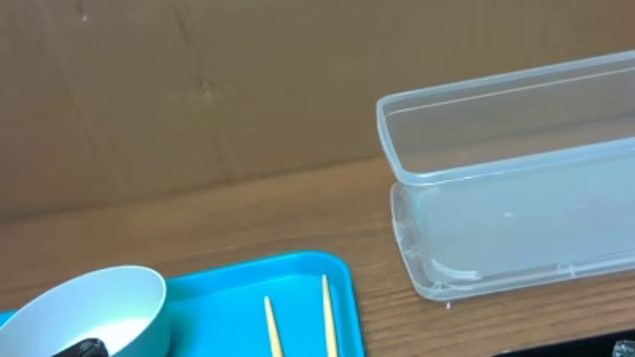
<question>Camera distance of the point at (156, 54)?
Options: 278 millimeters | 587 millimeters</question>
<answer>587 millimeters</answer>
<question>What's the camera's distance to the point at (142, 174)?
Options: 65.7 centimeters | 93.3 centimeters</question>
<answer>65.7 centimeters</answer>
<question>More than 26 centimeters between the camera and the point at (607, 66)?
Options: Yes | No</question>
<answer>Yes</answer>
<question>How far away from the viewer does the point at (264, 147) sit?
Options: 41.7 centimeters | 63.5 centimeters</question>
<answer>63.5 centimeters</answer>
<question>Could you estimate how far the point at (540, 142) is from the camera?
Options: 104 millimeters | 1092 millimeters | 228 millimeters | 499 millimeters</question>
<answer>499 millimeters</answer>
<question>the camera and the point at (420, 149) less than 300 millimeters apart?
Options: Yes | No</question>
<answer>No</answer>
